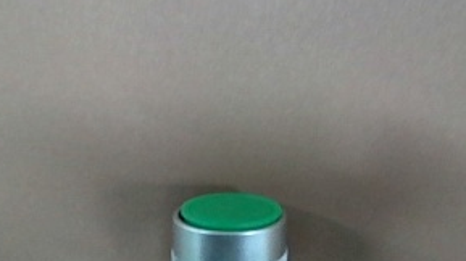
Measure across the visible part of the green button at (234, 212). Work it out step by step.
Real span ~ 2.4 cm
Opposite edges: (181, 212), (282, 212)
Span in pixels = 282 - 181 = 101 px
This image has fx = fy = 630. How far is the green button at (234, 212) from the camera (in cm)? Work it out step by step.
Depth = focal length * real span / span in pixels = 630 * 2.4 / 101 = 15.0 cm
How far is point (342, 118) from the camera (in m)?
0.162
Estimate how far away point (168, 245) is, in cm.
16.8
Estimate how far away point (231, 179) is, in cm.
16.5
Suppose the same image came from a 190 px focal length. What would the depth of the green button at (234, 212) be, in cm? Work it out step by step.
Depth = focal length * real span / span in pixels = 190 * 2.4 / 101 = 4.5 cm
